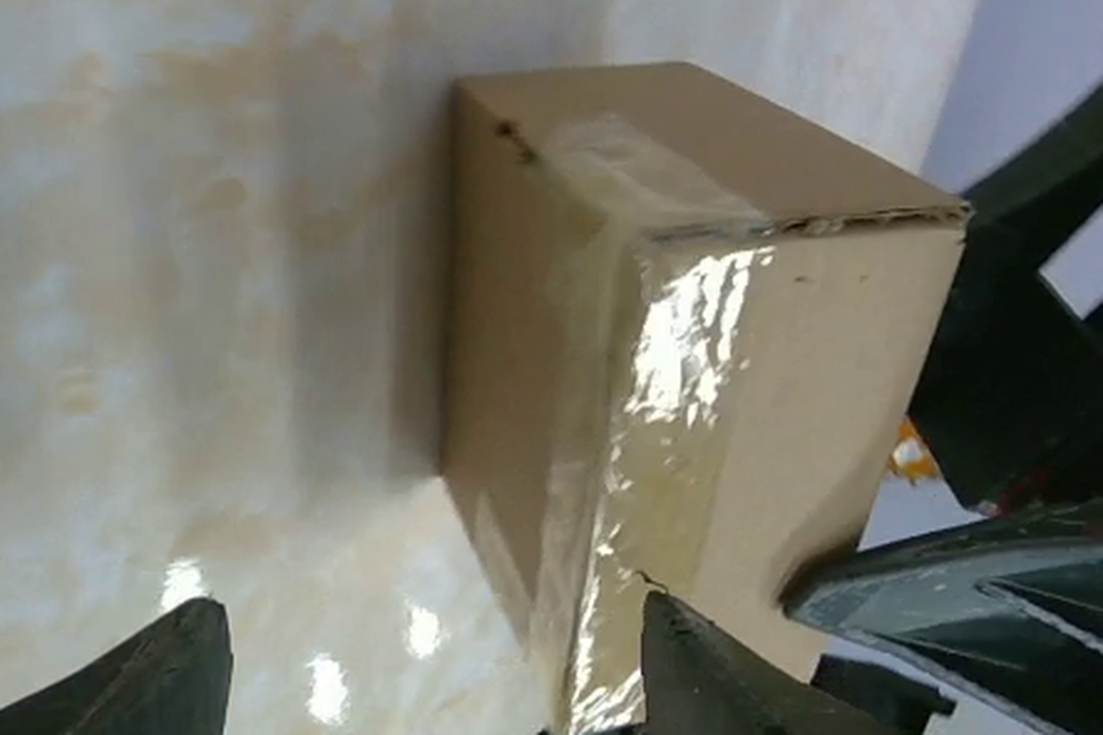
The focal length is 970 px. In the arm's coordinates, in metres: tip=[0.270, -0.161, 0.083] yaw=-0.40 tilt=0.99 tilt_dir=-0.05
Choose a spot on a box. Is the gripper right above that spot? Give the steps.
Box: pixel (701, 284)
Spot straight below the gripper: (125, 479)
Offset right in the picture ≈ 0.048 m
Offset up in the picture ≈ 0.042 m
Picture right, in the arm's axes = (cos(yaw), sin(yaw)) = (cos(-0.40), sin(-0.40)) = (0.921, -0.389)
Picture up, in the arm's axes = (-sin(yaw), cos(yaw)) = (0.389, 0.921)
Move = offset right × picture right + offset up × picture up = 0.048 × (0.921, -0.389) + 0.042 × (0.389, 0.921) = (0.061, 0.020) m
New position = tip + move = (0.270, -0.161) + (0.061, 0.020) = (0.331, -0.141) m
Distance to move = √(0.061² + 0.020²) = 0.064 m
Lined up (within 0.02 m)? 0.064 ≥ 0.02, so no
